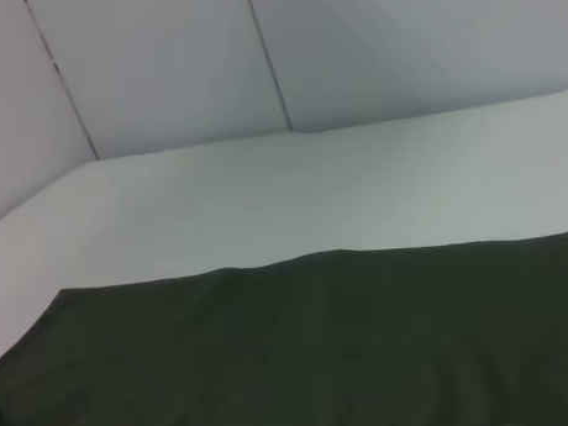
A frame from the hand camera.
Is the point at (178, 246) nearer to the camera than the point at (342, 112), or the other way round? point at (178, 246)
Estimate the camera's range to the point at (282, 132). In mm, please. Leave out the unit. 1020
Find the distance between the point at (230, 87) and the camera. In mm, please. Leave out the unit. 1013
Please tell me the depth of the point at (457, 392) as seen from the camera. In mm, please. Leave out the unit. 432
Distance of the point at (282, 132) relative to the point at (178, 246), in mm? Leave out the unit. 300
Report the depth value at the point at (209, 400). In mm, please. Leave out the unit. 509
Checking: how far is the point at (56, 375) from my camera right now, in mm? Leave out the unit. 610
